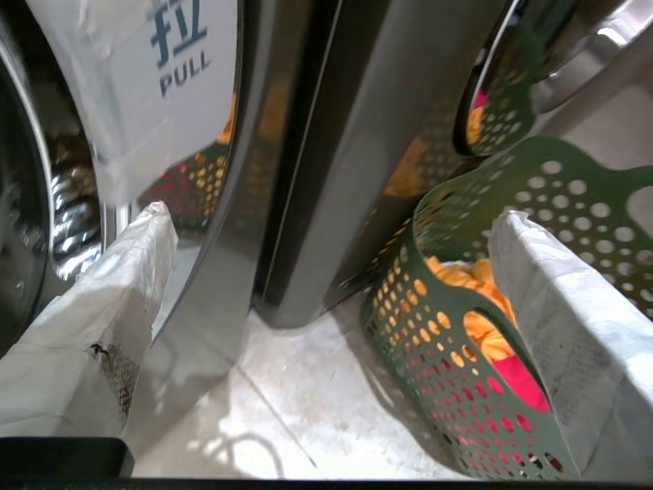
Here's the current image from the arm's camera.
what is distance between the spot at pixel (503,198) and the basket @ (435,326)
No need to be exact.
Answer: About 268 mm.
How far apart are the spot at pixel (407,132) and the spot at pixel (398,59) in real space, point to point? No need to be exact.
Answer: About 82 mm.
I need the actual distance from the spot at pixel (296,157) to the spot at pixel (600,222), not the on-screen one. No need to be exact.
Answer: About 435 mm.
which of the spot at pixel (324,414) and the basket @ (435,326) does the camera see from farther away
Answer: The spot at pixel (324,414).
